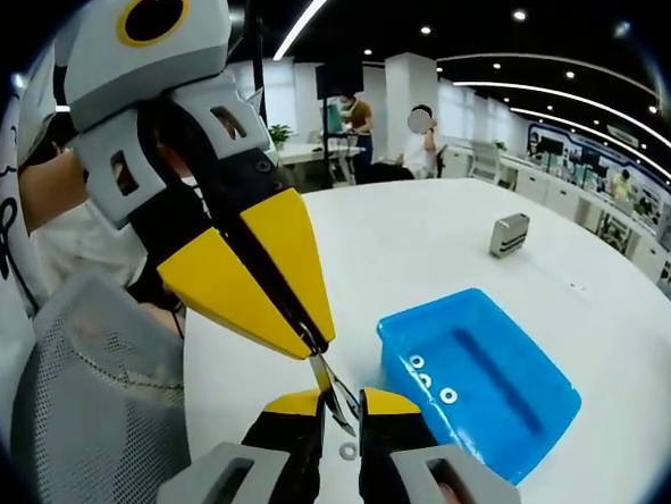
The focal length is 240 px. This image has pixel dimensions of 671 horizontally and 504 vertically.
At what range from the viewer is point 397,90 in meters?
3.100

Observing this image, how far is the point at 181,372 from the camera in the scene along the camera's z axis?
219 millimetres

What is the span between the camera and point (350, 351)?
22.5cm

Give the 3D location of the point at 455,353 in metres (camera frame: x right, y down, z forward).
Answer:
(0.123, 0.102, 0.206)

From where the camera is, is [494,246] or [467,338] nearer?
[467,338]

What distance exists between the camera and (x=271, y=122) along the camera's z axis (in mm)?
3865

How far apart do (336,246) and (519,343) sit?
0.320 metres

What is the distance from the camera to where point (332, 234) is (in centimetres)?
46.5

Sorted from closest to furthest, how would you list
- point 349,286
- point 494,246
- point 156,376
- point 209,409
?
1. point 209,409
2. point 156,376
3. point 349,286
4. point 494,246

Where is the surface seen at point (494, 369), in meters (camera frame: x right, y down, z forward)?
(0.157, 0.112, 0.176)

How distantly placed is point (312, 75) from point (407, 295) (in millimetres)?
4853

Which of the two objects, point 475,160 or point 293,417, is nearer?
point 293,417

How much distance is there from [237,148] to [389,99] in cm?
422.4

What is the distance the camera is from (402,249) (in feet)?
1.321

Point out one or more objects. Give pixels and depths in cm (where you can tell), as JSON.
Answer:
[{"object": "white table", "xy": [451, 244], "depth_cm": 41.1}, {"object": "tweezers", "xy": [333, 386]}, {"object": "small grey block", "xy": [508, 234], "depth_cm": 33.5}, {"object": "blue container", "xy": [508, 409], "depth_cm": 13.8}]

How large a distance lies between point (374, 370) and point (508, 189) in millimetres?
2938

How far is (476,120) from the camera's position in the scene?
408.9 centimetres

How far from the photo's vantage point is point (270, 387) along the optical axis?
0.190 m
